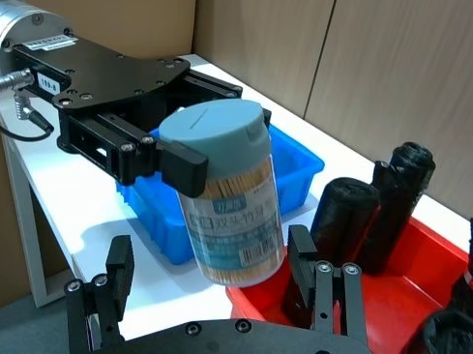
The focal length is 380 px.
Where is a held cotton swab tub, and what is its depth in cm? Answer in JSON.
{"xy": [232, 191], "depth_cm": 16.2}
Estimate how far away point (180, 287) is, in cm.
39.5
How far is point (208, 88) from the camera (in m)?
0.216
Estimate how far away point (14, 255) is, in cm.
93.3
